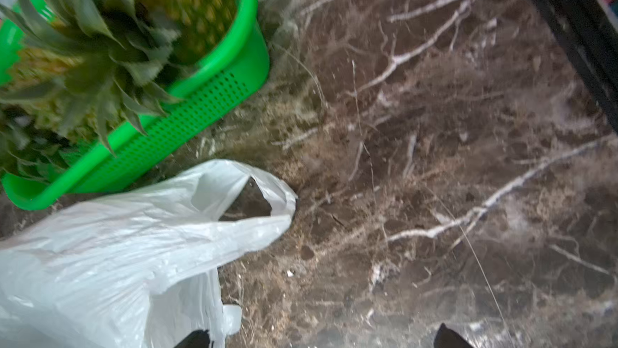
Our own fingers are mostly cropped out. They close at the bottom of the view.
1. Distance from the end of the fingers to the white plastic bag near column 87, row 283, please. Tell me briefly.
24.2 centimeters.
2. how far left or right do the fingers have to go to be in line with the green basket near column 211, row 99
Tell me briefly.
From here, 12.3 centimeters to the left.
3. gripper cam: up or down to line up with the green basket near column 211, row 99? Answer in a sentence.
It's up.
4. Advance the TCP 30 centimeters along its approach direction: would it remain short of the green basket near column 211, row 99? (Y/N)
N
